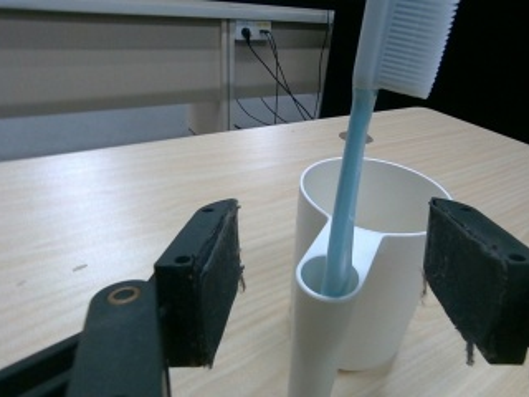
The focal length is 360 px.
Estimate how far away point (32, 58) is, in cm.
115.8
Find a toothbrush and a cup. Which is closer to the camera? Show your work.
Toothbrush: at (407, 25), depth ≈ 7.0 cm
Cup: at (367, 338), depth ≈ 18.1 cm
Depths: 7.0 < 18.1
Closer to the camera: toothbrush
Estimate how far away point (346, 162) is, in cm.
9.4
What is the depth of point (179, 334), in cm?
7.0
